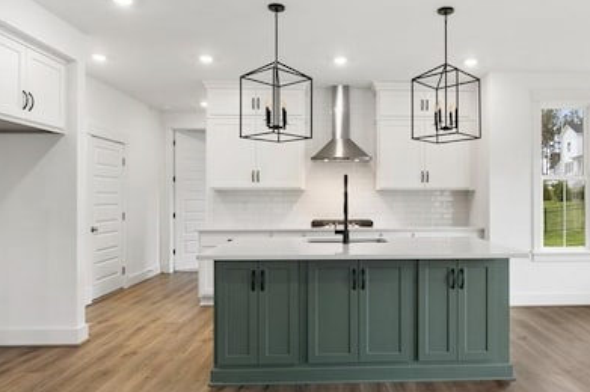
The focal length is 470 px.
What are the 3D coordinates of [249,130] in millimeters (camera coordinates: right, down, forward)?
(-539, -828, 6092)

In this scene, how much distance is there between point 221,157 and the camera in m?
6.11

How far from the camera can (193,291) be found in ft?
21.4

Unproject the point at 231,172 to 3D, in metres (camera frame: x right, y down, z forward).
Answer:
(-0.76, -0.30, 6.11)

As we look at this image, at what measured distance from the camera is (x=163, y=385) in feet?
11.0

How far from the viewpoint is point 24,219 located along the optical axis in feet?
14.2

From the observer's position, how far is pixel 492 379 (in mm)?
3135

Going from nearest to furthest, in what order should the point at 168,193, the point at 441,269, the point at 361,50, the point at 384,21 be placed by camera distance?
the point at 441,269, the point at 384,21, the point at 361,50, the point at 168,193

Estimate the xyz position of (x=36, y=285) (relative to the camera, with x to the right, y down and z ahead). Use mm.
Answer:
(-2145, 759, 4346)

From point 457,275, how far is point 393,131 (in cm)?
302

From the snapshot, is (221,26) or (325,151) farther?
(325,151)

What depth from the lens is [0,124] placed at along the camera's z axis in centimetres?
390

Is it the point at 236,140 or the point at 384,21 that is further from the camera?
the point at 236,140

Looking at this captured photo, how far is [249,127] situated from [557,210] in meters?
3.91

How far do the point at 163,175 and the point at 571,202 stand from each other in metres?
6.11

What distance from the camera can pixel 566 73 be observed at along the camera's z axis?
518 centimetres

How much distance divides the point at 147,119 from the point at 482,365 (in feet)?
20.3

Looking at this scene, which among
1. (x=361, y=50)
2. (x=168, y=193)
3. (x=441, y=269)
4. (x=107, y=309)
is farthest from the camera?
(x=168, y=193)

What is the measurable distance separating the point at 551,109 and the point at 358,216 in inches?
108

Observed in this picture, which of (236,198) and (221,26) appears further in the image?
(236,198)

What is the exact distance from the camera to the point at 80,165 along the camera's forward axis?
438cm

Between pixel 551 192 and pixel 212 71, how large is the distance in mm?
4261

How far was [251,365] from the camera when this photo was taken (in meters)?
3.30
